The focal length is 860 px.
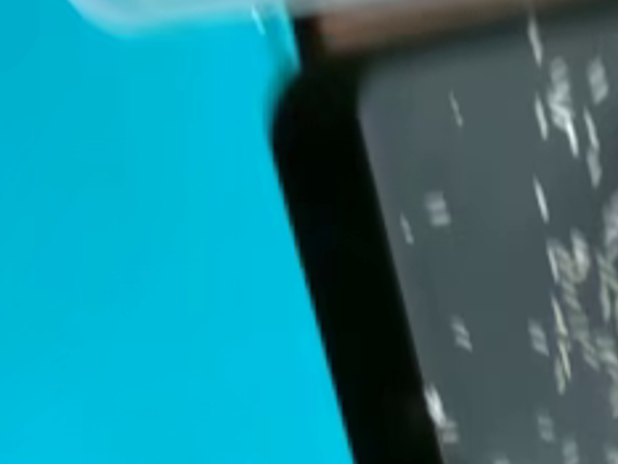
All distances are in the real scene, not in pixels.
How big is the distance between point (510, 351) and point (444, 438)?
0.044m

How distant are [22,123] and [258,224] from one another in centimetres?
10.7

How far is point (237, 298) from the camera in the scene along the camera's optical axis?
0.324 meters

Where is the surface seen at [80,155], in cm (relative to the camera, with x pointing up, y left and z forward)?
(2.9, 8.5, 34.0)

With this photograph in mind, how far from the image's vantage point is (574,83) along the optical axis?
9.62 inches

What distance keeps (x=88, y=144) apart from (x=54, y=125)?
0.67 inches

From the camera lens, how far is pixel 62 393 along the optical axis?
1.252ft

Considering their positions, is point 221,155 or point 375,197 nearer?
point 375,197

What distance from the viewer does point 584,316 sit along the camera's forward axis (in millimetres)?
261

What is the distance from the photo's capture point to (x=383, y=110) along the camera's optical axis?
0.901 ft

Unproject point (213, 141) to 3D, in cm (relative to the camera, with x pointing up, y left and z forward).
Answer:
(3.2, 3.2, 31.0)

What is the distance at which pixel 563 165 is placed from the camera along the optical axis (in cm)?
25.2

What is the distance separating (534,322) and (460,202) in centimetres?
4.5

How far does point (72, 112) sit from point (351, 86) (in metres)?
0.120

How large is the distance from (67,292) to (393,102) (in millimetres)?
167

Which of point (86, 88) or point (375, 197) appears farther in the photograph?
point (86, 88)

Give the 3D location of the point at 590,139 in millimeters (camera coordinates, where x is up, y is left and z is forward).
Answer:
(27, -83, 246)

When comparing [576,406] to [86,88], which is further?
[86,88]

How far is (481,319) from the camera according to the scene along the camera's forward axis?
279 millimetres

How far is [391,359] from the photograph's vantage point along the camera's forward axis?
0.291m

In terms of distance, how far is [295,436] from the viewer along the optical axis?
329 millimetres
